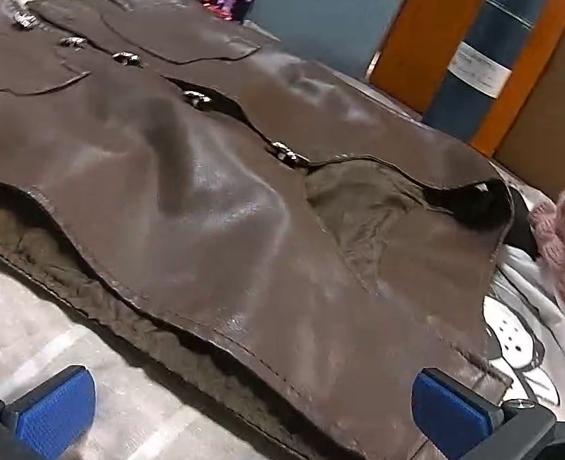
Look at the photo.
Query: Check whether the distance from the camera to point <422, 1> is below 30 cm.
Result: no
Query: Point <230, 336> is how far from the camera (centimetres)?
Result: 17.6 cm
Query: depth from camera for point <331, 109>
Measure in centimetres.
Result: 41.1 cm
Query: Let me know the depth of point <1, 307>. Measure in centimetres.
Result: 15.7 cm
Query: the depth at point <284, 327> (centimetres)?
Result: 19.0 cm
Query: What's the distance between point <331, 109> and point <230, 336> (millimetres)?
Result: 277 mm
